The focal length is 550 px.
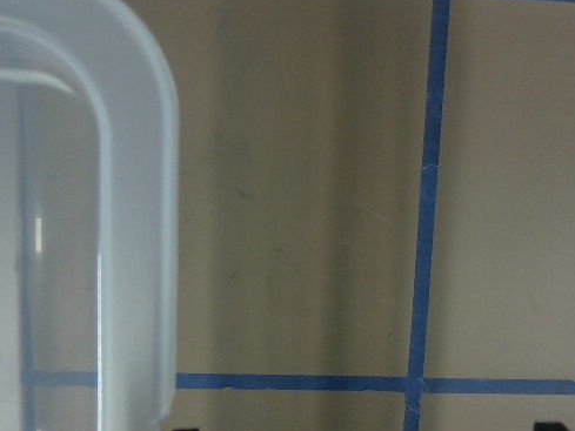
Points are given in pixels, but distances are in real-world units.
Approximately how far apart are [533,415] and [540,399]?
1.1cm

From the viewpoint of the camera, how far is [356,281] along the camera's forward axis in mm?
325

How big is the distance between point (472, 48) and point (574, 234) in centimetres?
12.8

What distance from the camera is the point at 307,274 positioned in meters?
0.324

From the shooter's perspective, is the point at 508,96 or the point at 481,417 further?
the point at 481,417

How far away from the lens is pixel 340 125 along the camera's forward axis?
31.5cm

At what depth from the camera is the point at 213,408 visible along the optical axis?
0.332 meters

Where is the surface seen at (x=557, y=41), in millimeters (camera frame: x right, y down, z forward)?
(156, -101, 311)

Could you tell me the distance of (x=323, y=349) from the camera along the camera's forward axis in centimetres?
33.0

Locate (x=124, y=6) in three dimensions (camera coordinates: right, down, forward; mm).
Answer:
(-88, -112, 306)

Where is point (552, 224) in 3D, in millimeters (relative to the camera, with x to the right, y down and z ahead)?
(161, 6, 323)

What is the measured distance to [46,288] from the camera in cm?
32.2

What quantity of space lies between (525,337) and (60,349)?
0.281 m

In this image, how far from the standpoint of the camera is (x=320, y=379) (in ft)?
1.088

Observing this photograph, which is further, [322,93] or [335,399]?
[335,399]

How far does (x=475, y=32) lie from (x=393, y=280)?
151 mm

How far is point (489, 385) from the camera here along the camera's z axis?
334 millimetres

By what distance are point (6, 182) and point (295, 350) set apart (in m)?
0.190

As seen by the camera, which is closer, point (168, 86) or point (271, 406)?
point (168, 86)

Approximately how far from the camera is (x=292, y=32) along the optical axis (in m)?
0.309

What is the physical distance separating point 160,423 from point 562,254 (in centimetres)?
26.7
